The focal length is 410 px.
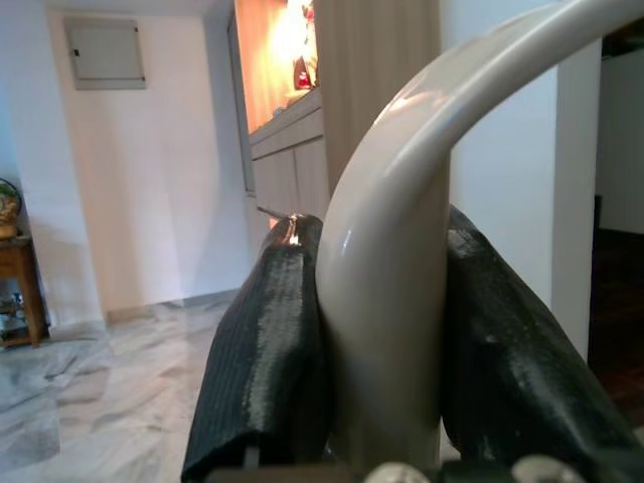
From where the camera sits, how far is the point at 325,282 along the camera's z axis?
0.064 m

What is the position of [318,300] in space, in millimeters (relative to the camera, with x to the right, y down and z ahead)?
(-1, 10, 65)

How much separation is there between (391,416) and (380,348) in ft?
0.044

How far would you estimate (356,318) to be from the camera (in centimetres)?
6.2

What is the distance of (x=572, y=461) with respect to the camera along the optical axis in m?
0.072

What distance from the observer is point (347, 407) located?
67mm

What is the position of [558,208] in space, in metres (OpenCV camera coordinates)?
(0.577, -0.064, 0.994)

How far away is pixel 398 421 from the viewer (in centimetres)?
6.7

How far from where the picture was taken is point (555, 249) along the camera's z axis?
39.60 inches

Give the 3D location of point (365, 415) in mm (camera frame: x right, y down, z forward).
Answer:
(7, 30, 67)

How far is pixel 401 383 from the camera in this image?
6.5cm

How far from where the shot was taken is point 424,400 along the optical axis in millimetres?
67

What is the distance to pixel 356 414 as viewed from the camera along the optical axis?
6.7 centimetres
